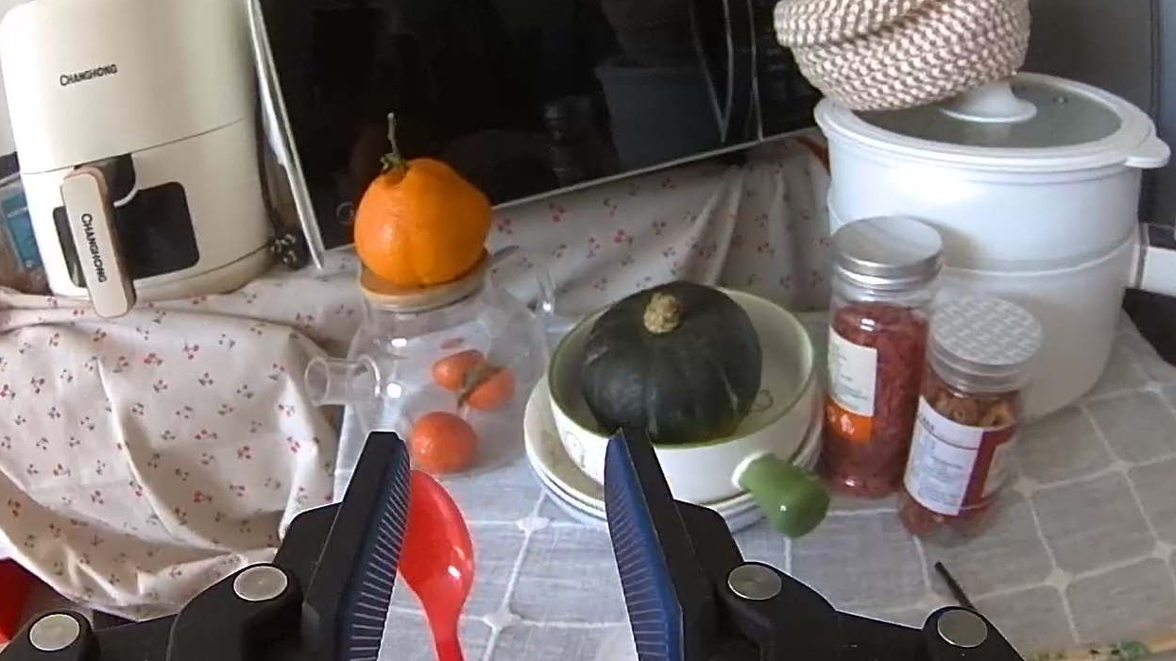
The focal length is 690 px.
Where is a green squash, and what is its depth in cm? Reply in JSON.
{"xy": [671, 367], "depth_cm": 33.4}
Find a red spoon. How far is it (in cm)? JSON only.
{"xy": [439, 547], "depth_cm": 18.8}
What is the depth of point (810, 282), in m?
0.67
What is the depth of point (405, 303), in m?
0.41
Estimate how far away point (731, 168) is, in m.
0.62
